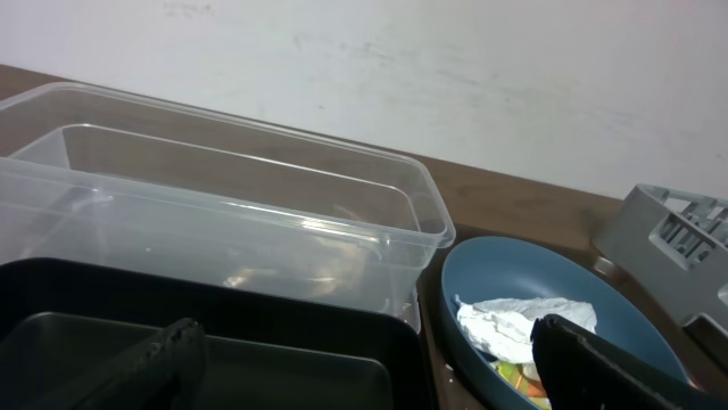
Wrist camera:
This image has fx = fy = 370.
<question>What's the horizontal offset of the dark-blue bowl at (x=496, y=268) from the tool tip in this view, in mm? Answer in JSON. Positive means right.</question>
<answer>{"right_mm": 132}</answer>
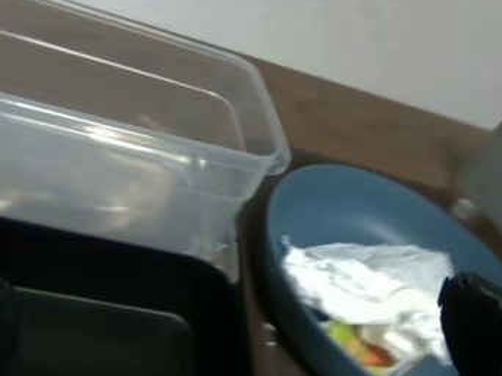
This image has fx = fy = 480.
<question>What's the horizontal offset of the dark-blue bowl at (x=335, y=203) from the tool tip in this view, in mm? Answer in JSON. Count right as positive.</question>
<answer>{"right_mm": 88}</answer>
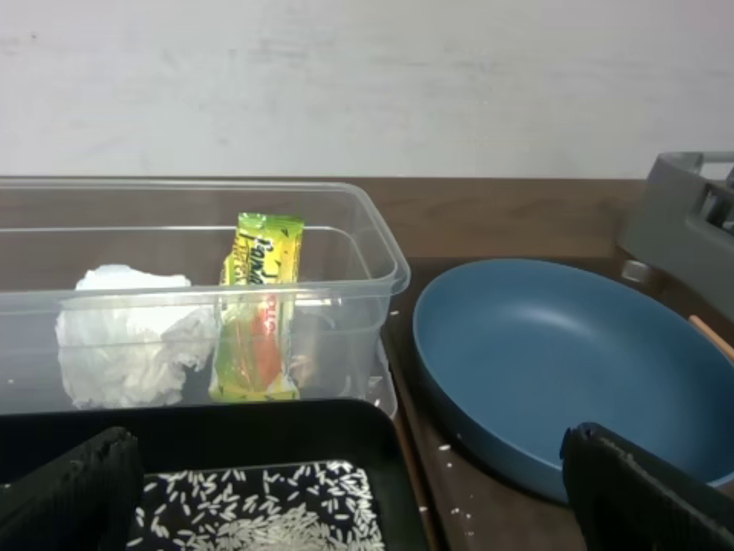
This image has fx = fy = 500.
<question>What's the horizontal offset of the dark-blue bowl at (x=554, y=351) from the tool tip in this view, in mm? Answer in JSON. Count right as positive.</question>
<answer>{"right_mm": 151}</answer>
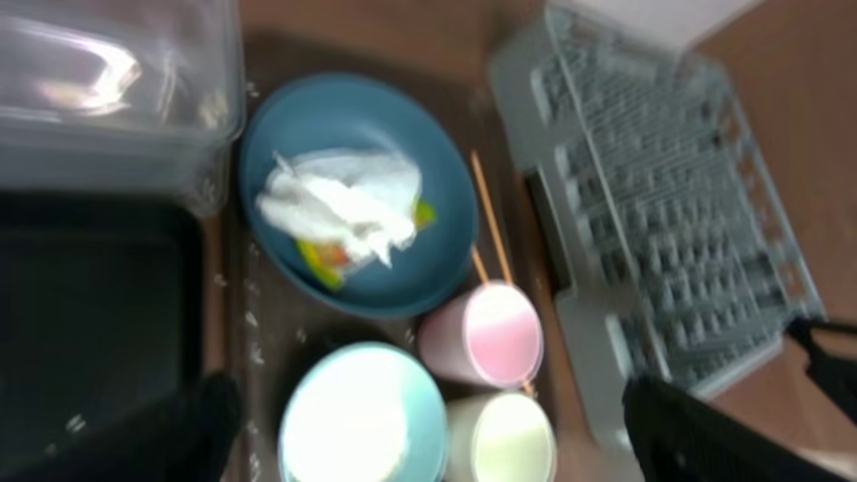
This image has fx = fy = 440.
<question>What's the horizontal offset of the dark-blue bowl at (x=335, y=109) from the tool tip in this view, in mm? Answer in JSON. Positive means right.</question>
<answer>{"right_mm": -83}</answer>
